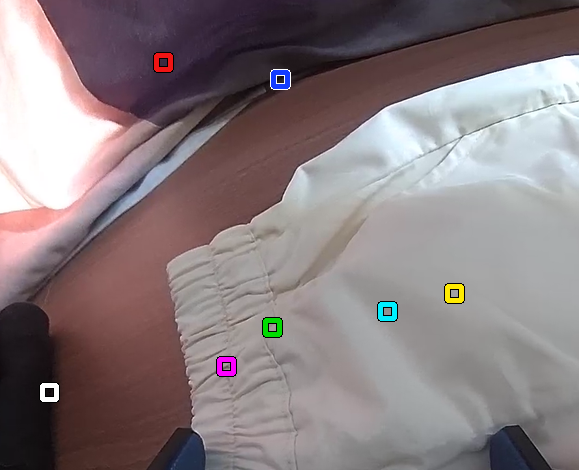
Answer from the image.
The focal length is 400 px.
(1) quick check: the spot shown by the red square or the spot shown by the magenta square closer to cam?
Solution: The spot shown by the magenta square.
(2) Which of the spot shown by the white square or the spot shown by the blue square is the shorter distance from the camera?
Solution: The spot shown by the white square.
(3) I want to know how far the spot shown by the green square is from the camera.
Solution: 14 centimetres.
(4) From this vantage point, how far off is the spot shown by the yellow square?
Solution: 11 centimetres.
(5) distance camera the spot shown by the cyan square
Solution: 12 centimetres.
